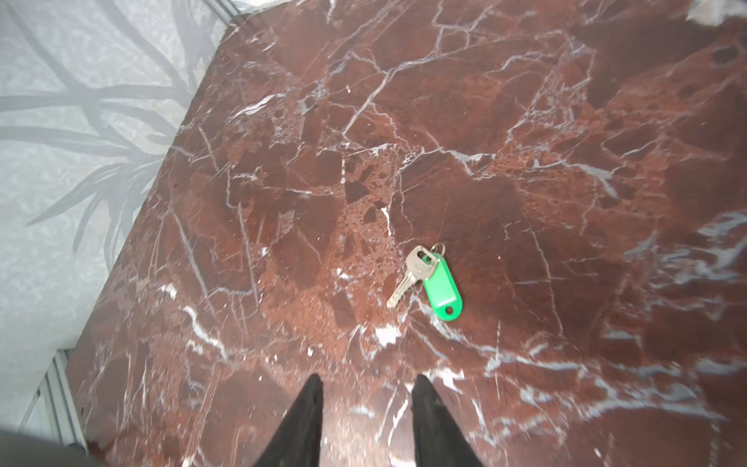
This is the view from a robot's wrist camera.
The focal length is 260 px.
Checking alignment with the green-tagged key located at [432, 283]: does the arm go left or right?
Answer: For alignment with the green-tagged key located at [432, 283], the direction of travel is right.
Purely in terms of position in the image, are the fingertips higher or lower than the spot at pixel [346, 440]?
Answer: In the image, the fingertips appear higher than the spot at pixel [346, 440].
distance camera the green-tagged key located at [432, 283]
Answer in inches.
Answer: The distance from the camera to the green-tagged key located at [432, 283] comes out to 7.9 inches.
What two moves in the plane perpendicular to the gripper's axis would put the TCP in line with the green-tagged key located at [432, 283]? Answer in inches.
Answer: The alignment correction needed for the green-tagged key located at [432, 283] in the gripper frame is 2.1 inches to the right and 1.3 inches down.
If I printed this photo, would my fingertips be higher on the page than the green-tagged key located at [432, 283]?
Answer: No.
